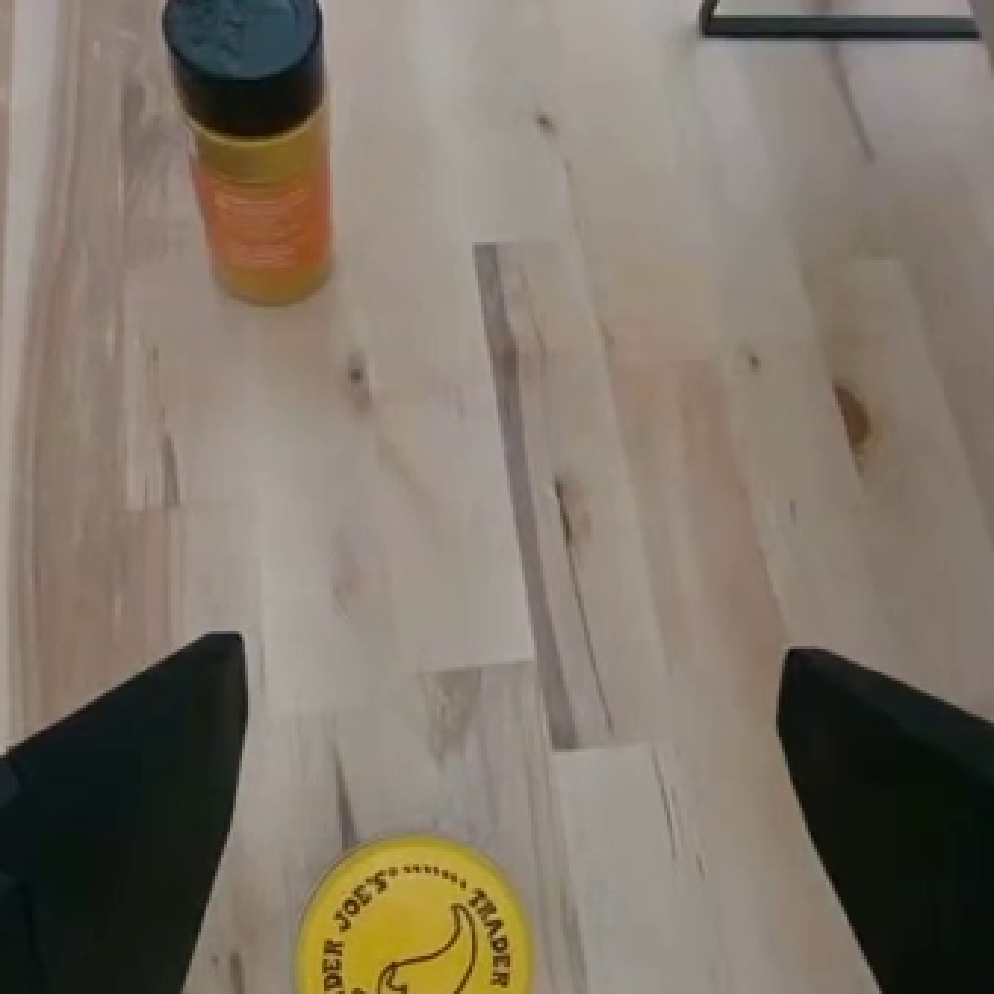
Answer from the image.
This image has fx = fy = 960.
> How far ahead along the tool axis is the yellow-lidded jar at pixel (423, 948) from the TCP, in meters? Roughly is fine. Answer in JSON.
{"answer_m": 0.05}
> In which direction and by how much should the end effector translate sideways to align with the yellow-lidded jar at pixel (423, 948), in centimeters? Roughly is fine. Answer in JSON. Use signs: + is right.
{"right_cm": -1}
